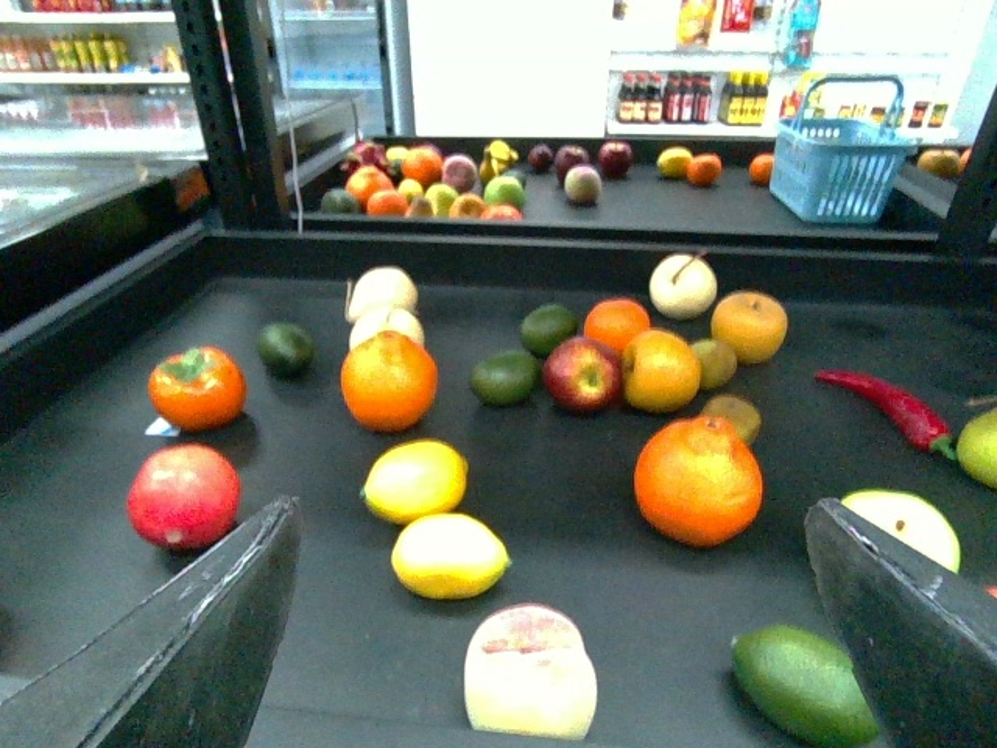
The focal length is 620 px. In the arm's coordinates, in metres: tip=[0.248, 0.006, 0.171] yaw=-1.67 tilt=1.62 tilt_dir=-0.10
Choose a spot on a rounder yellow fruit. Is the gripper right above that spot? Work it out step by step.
Rounder yellow fruit: pixel (413, 480)
Going straight down, the gripper lands: below the image
Offset right in the image ≈ -0.088 m
Offset up in the image ≈ 0.339 m
Image right, in the arm's axes = (cos(yaw), sin(yaw)) = (cos(-1.67), sin(-1.67)) = (-0.099, -0.995)
Image up, in the arm's axes = (-sin(yaw), cos(yaw)) = (0.995, -0.099)
Move = offset right × image right + offset up × image up = -0.088 × (-0.099, -0.995) + 0.339 × (0.995, -0.099) = (0.346, 0.054) m
Target = tip + move = (0.248, 0.006) + (0.346, 0.054) = (0.594, 0.060) m
Distance to move = √(0.346² + 0.054²) = 0.350 m
Lined up (within 0.02 m)? 0.350 ≥ 0.02, so no
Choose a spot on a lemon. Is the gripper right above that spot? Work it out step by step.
Lemon: pixel (449, 555)
Going straight down, the gripper lands: below the image
Offset right in the image ≈ -0.052 m
Offset up in the image ≈ 0.260 m
Image right, in the arm's axes = (cos(yaw), sin(yaw)) = (cos(-1.67), sin(-1.67)) = (-0.099, -0.995)
Image up, in the arm's axes = (-sin(yaw), cos(yaw)) = (0.995, -0.099)
Move = offset right × image right + offset up × image up = -0.052 × (-0.099, -0.995) + 0.260 × (0.995, -0.099) = (0.264, 0.026) m
Target = tip + move = (0.248, 0.006) + (0.264, 0.026) = (0.512, 0.032) m
Distance to move = √(0.264² + 0.026²) = 0.265 m
Lined up (within 0.02 m)? 0.265 ≥ 0.02, so no
